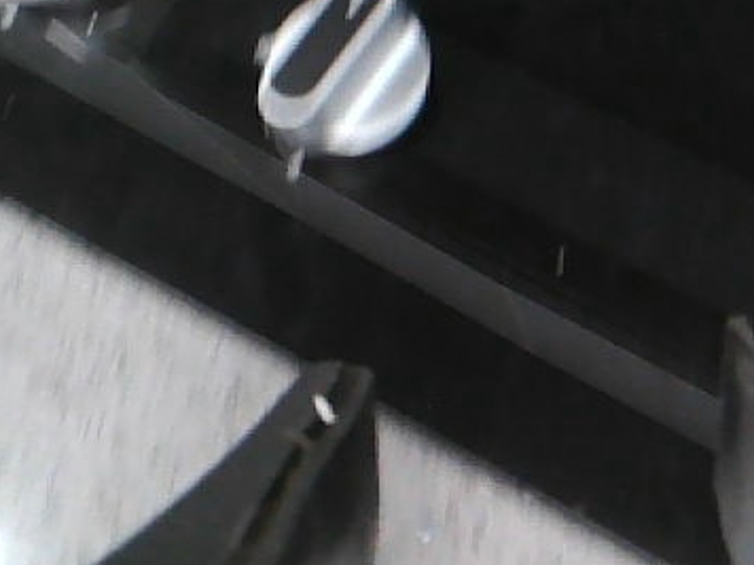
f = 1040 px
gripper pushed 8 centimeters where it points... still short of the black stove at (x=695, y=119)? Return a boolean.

true

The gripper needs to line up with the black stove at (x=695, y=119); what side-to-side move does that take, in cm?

right 4.2 centimeters

